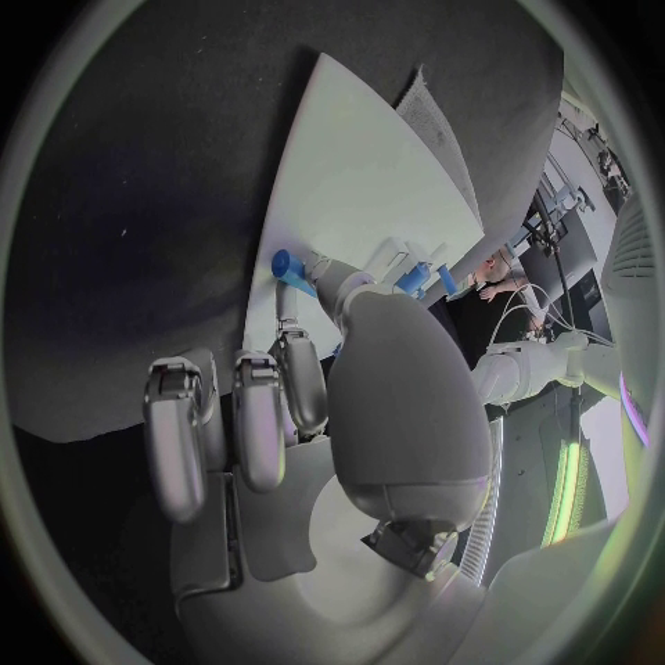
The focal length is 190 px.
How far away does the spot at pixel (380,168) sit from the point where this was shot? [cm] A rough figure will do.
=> 9 centimeters
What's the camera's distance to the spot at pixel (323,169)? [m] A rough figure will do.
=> 0.08 meters
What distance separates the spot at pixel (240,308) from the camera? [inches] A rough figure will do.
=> 6 inches
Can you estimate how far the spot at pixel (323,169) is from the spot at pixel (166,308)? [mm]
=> 119 millimeters
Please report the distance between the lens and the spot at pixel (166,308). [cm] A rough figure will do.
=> 10 centimeters
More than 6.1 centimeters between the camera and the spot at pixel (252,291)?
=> yep
